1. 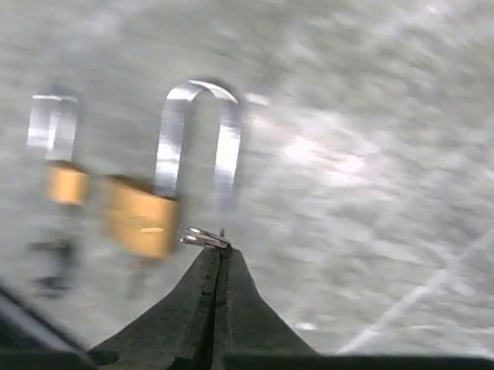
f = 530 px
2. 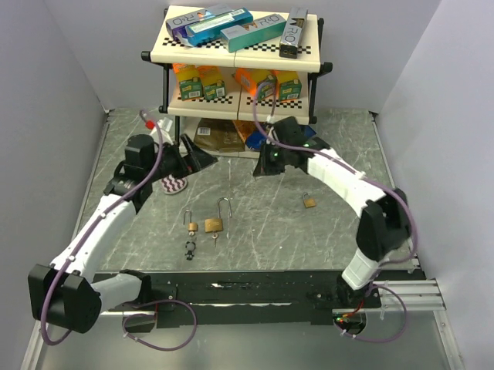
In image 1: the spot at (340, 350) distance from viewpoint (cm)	32
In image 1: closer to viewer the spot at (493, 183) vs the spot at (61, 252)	spot at (493, 183)
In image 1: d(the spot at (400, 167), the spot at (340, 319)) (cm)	10
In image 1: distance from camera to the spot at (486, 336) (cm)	28
